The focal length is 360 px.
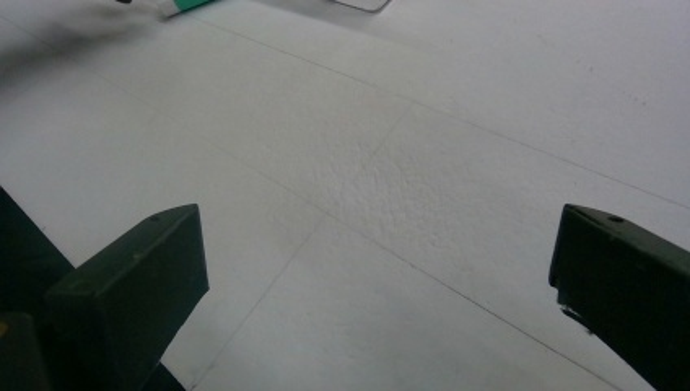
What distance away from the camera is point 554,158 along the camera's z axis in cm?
19.0

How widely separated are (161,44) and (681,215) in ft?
1.22

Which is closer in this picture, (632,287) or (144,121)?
(632,287)

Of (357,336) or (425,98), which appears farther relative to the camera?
(425,98)

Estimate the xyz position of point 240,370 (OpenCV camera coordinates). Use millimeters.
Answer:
(-49, 83, 166)

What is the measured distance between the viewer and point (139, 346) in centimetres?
6.5

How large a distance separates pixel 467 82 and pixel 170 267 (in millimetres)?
210

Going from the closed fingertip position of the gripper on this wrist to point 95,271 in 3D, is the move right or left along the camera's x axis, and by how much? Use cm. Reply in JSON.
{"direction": "left", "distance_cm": 5.2}

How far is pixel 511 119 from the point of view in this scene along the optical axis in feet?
0.68

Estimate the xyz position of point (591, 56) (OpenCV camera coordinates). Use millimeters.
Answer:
(154, -86, 219)

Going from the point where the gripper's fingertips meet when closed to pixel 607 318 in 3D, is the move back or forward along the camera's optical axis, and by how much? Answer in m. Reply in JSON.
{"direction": "back", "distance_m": 0.037}

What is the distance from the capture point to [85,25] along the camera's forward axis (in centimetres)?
34.1

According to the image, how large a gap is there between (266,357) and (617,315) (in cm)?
14.2

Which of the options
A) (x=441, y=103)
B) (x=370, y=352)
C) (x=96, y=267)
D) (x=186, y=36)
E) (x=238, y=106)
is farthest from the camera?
(x=186, y=36)

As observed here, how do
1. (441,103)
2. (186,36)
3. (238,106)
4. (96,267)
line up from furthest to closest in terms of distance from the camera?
(186,36) → (238,106) → (441,103) → (96,267)

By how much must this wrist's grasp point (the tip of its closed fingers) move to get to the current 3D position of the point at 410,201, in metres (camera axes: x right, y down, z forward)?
(0.027, -0.003, 0.080)

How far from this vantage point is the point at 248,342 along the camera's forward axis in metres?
0.17

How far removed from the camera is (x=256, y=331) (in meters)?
0.17

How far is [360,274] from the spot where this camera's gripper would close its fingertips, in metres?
0.07

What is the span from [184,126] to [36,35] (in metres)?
0.24

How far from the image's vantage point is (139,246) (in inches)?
2.73

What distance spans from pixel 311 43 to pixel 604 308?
254mm

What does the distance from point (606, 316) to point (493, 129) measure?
0.15 m

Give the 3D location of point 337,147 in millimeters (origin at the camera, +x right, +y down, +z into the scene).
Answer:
(-4, -29, 219)

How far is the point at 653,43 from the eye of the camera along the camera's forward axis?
21.6 centimetres

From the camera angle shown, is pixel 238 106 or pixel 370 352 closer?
pixel 370 352

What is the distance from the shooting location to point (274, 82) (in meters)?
0.26
